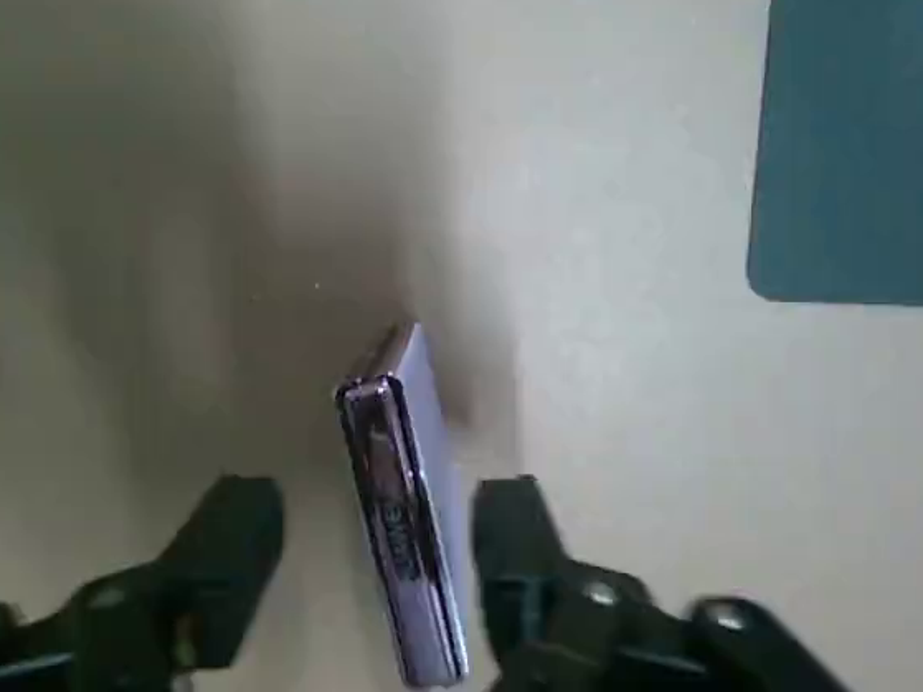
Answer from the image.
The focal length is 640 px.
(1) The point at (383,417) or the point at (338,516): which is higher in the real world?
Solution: The point at (383,417)
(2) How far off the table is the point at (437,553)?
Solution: Around 3.4 inches
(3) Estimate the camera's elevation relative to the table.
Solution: Around 8.6 inches
